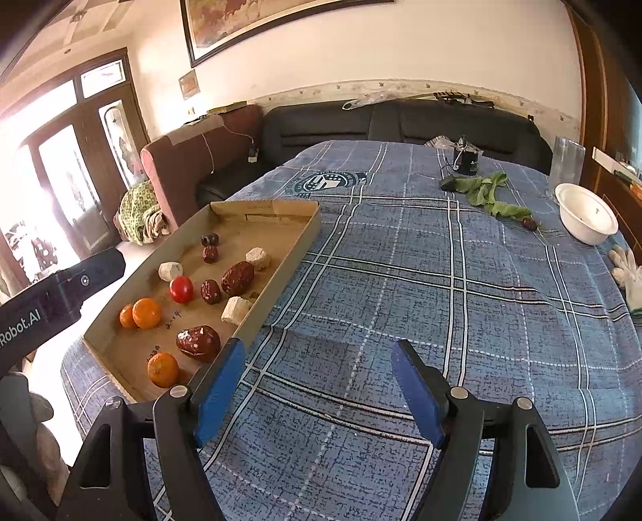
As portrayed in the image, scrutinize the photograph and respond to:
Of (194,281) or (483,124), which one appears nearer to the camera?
(194,281)

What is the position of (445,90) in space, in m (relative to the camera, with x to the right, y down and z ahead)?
(0.738, -1.076, 0.971)

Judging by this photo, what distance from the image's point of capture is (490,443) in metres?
0.110

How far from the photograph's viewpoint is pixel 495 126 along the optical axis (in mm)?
830

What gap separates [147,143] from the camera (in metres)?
2.365

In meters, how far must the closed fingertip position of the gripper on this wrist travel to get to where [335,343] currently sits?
0.073

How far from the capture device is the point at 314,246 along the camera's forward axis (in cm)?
30.6

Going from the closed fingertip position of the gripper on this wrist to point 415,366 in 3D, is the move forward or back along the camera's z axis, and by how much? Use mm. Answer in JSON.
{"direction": "back", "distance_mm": 44}

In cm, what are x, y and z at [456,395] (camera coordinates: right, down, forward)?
(4.7, 4.0, 6.6)

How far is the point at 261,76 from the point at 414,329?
206.3 cm

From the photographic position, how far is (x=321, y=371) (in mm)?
183

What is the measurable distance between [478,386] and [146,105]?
3.789 m

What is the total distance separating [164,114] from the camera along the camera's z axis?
2051 mm

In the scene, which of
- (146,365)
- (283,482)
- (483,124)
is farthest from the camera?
(483,124)

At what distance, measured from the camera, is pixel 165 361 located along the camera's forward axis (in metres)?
0.174

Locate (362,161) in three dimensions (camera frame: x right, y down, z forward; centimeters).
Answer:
(10.5, -26.7, 52.2)

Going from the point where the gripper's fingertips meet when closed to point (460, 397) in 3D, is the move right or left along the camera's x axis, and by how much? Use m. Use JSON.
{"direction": "right", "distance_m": 0.047}

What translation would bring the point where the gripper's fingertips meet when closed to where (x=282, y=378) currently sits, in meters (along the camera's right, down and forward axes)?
(-0.029, 0.044, 0.053)

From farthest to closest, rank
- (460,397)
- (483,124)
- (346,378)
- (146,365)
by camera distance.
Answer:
(483,124), (146,365), (346,378), (460,397)

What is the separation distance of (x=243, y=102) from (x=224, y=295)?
6.053 feet

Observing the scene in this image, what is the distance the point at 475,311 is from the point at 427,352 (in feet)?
0.225

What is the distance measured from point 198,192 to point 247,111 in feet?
2.414

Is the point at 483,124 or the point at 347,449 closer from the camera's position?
the point at 347,449

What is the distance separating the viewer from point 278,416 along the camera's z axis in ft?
0.523

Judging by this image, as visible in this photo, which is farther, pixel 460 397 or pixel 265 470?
pixel 265 470

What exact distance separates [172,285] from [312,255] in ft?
0.549

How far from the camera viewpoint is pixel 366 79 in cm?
115.5
